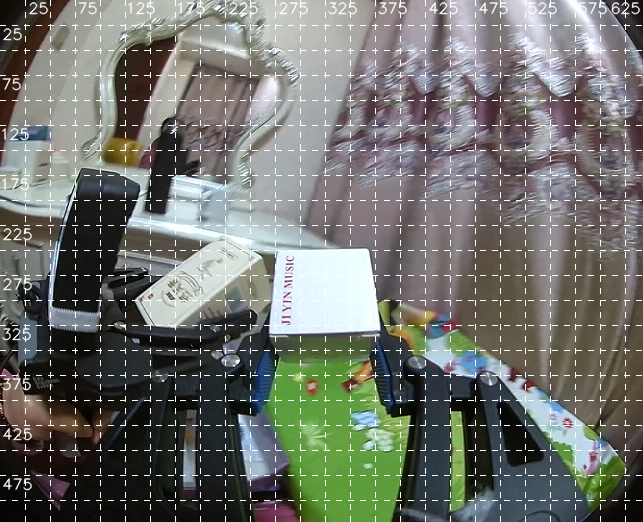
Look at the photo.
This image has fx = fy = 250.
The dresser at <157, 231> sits 43 centimeters from the camera.
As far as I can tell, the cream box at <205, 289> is 15 centimeters from the camera.
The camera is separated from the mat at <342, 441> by 30 centimeters.
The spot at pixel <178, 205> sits 64 centimeters from the camera.
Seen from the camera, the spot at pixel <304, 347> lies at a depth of 9 centimeters.
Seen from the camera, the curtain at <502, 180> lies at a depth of 54 centimeters.
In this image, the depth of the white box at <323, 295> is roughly 9 centimeters.
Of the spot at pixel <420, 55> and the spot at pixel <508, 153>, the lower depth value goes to the spot at pixel <508, 153>.
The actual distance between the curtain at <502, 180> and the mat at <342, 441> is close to 73 centimeters.
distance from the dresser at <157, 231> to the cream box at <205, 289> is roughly 40 centimeters
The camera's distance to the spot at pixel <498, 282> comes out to 56 centimeters.
